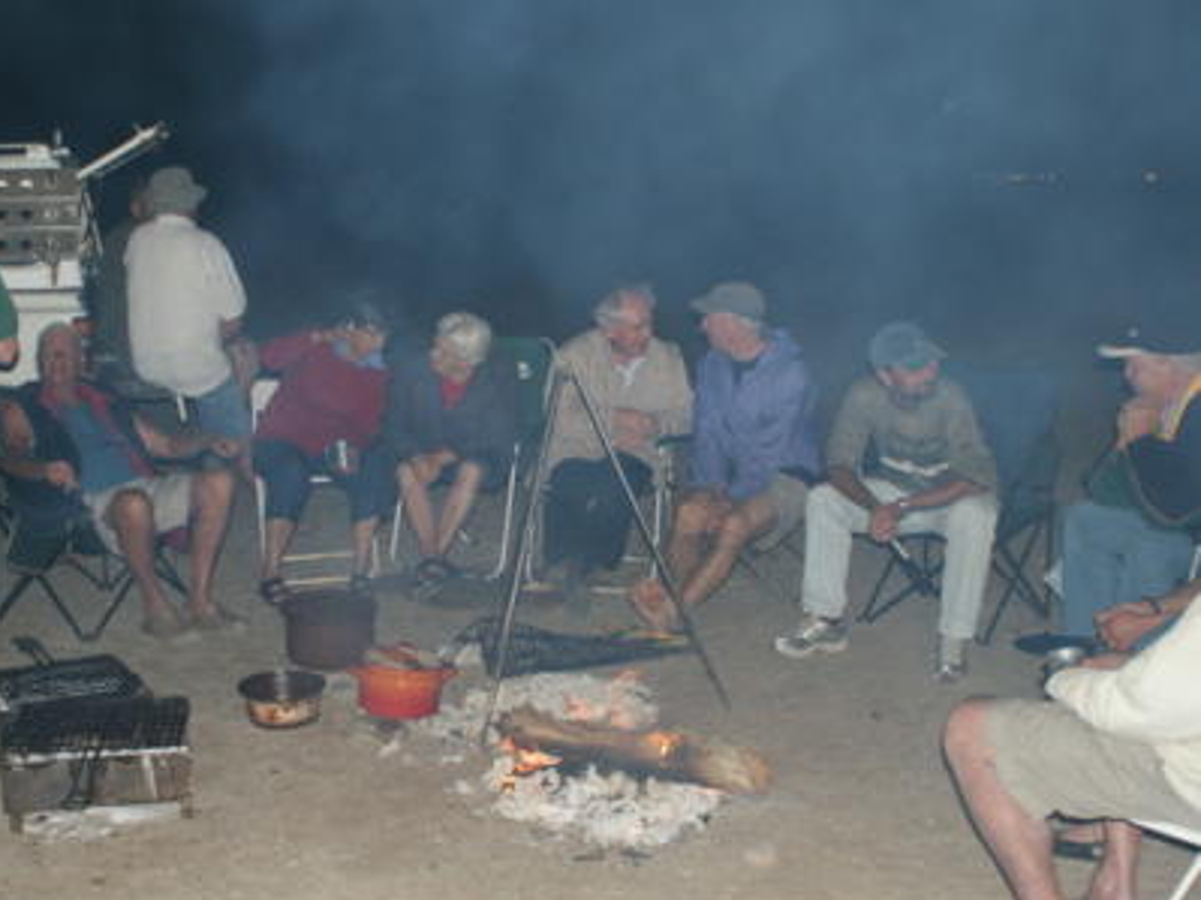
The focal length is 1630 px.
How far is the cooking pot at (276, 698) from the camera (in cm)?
496.3
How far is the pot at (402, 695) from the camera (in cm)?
507.4
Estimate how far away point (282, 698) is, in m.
4.908
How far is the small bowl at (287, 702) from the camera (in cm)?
496.3
